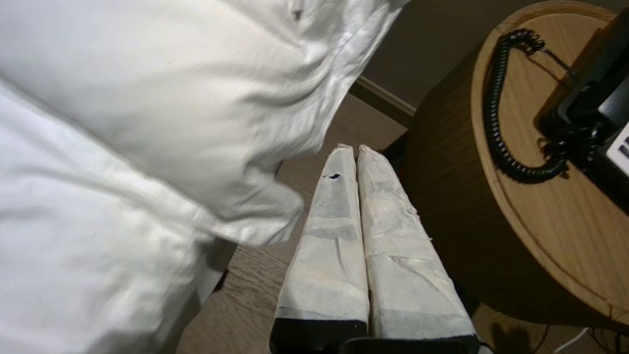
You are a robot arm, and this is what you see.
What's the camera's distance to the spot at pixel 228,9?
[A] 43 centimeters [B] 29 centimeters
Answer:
B
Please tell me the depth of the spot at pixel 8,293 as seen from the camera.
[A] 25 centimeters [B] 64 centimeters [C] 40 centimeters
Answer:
A
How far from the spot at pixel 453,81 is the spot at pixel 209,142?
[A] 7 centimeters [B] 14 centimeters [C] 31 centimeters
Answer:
C
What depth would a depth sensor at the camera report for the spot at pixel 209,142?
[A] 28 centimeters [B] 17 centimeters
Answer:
A
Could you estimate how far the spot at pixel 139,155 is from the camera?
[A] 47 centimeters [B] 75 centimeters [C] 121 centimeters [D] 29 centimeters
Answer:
D
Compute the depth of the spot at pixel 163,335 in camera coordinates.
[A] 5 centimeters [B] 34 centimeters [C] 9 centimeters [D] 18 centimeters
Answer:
B
